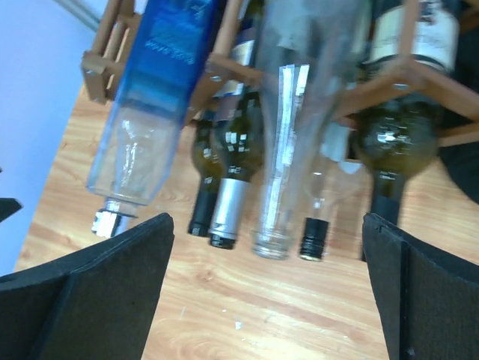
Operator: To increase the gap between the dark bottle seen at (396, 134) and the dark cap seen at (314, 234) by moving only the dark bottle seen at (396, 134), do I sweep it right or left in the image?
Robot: right
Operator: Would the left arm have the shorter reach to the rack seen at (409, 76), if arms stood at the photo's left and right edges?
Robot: no
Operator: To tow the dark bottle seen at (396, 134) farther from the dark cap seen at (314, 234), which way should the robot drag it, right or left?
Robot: right
